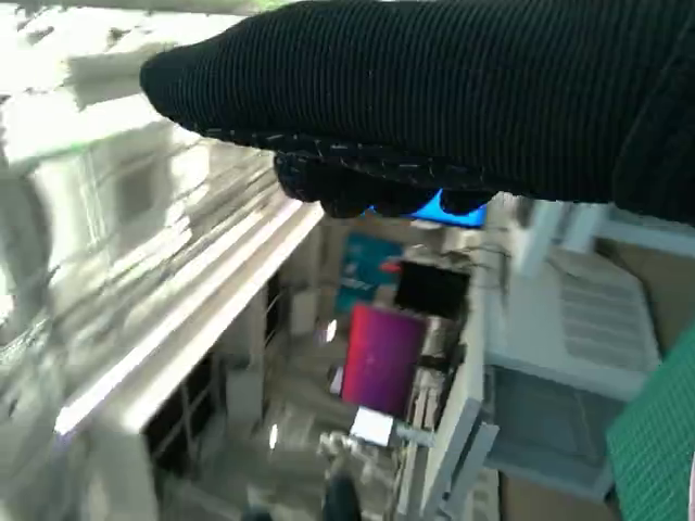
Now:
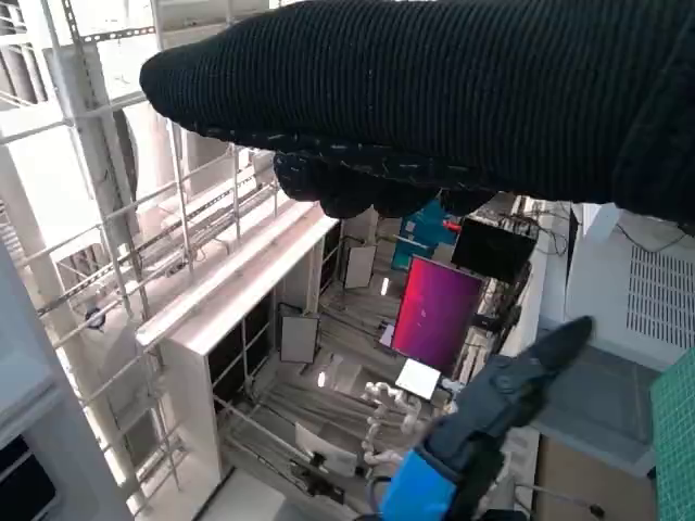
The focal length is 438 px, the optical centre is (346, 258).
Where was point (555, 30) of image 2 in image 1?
on the gripper
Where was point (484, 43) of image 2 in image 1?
on the gripper
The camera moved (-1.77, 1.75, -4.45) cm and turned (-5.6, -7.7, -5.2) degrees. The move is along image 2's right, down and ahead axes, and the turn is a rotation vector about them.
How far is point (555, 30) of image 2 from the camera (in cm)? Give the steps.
Match in image 1: it moves with the camera, so can't triangulate
Estimated depth ≈ 5.7 cm
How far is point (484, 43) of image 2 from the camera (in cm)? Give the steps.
Match in image 1: it moves with the camera, so can't triangulate
Estimated depth ≈ 6.0 cm
